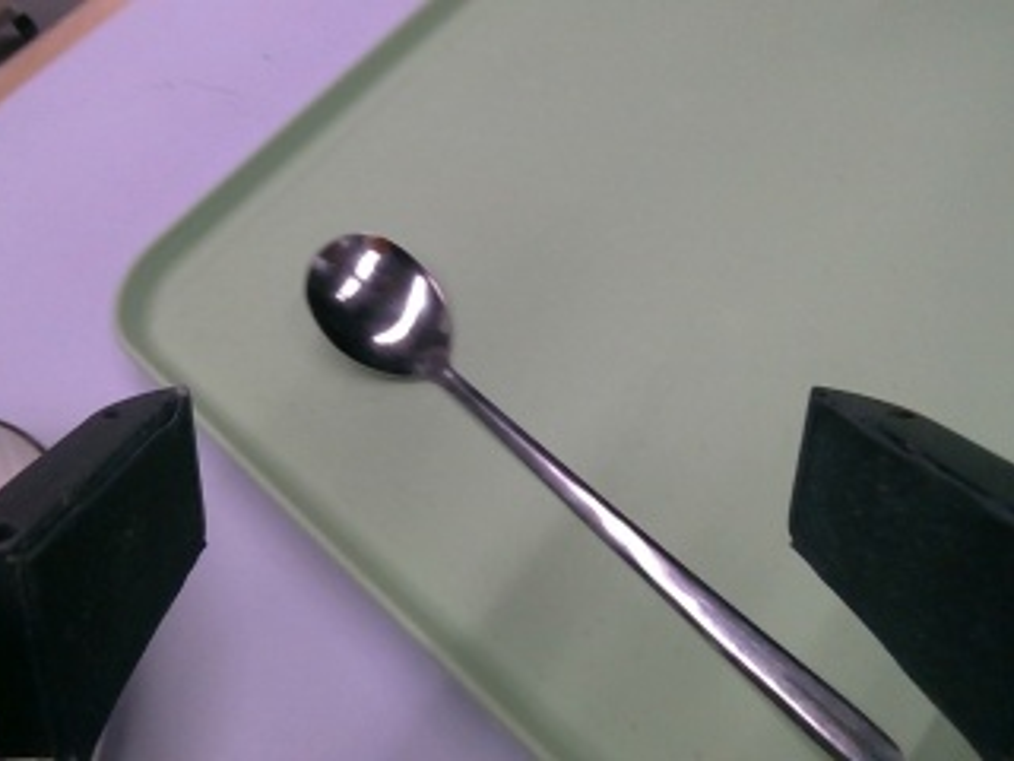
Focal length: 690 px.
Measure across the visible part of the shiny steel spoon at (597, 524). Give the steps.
Actual size ≈ 16.7 cm
Opposite edges: (323, 250), (775, 703)
Apparent size = √((775 - 323)² + (703 - 250)²) = 640 px
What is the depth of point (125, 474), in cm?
7.6
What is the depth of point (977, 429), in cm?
15.0
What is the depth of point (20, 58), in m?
0.42
